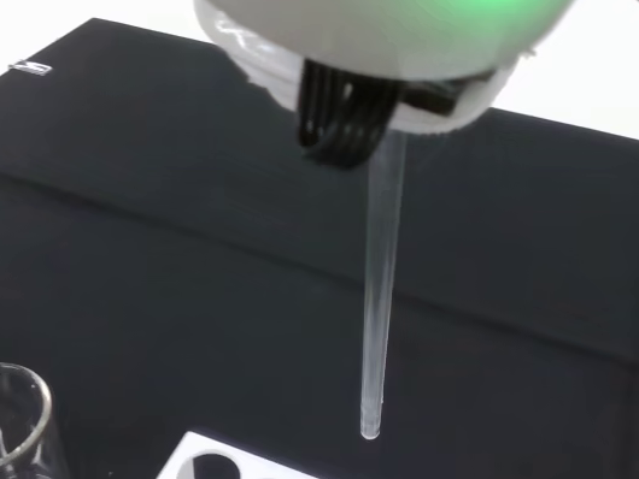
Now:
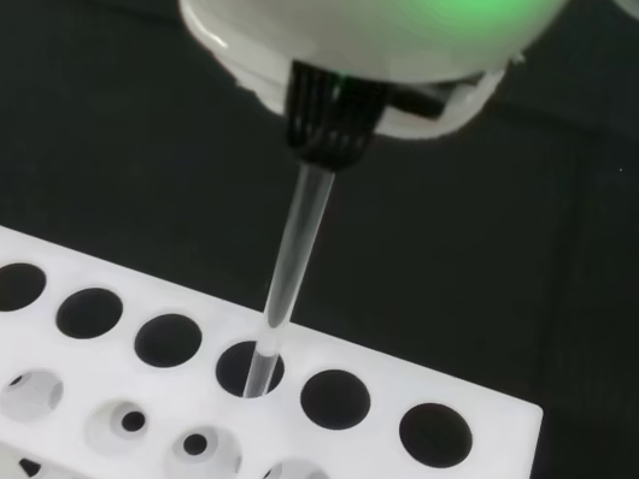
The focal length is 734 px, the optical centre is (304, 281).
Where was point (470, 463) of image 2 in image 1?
out of view
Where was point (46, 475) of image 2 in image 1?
out of view
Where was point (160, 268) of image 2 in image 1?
[316, 472]
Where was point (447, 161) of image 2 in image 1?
[526, 387]
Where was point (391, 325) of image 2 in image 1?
out of view
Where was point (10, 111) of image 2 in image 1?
[184, 337]
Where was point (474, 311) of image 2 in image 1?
out of view
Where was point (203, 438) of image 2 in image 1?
out of view
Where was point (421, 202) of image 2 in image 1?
[510, 421]
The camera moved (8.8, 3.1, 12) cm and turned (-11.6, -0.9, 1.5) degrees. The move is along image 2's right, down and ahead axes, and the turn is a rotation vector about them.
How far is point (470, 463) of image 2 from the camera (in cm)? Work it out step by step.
In image 1: out of view, so can't triangulate
Depth ≈ 21.6 cm
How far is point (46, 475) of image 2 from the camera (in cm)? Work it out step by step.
In image 1: out of view, so can't triangulate
Depth ≈ 29.9 cm
